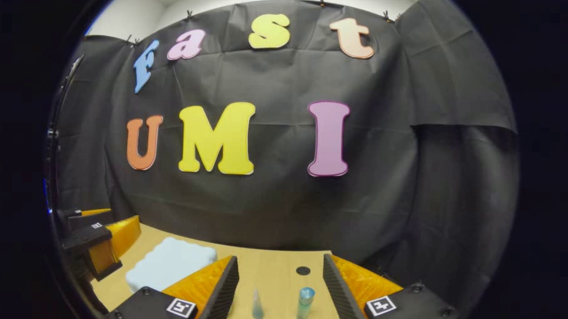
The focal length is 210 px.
Is the spot at <253, 152> more than 60cm from where the picture was taken?
(A) Yes (B) No
(A)
At what distance from the camera does the spot at <319, 63> appear?
(A) 76.0cm (B) 39.8cm
(A)
which one is more distant the spot at <278, 309> or the spot at <424, 157>
(A) the spot at <424, 157> (B) the spot at <278, 309>
(A)
What depth does the camera see the spot at <358, 199> at?
(A) 40.8cm (B) 78.1cm
(B)
Check whether the distance from the camera to the spot at <233, 238> is below 200cm.
(A) Yes (B) No
(A)
Estimate depth: the spot at <234, 73>.
(A) 116.7cm (B) 79.1cm
(B)
